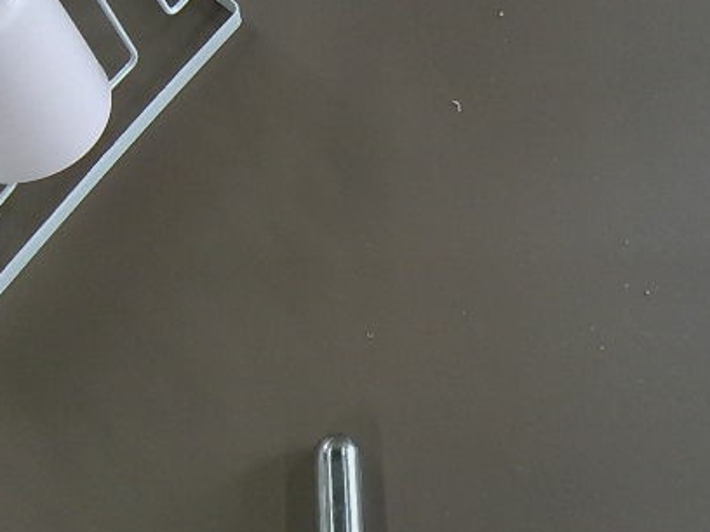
viewer distance to point <65, 146> (cm): 33.5
point <357, 426> to point <496, 268> dist (cm): 11.3
3D distance between point <625, 56> and point <529, 49> (cm): 5.8
point <625, 56> depth (cm): 46.4
depth to point <529, 49> (cm): 46.1
3D distance between point <693, 362> and point <65, 146> (cm): 33.4
estimated depth of point <169, 438> (cm): 41.3
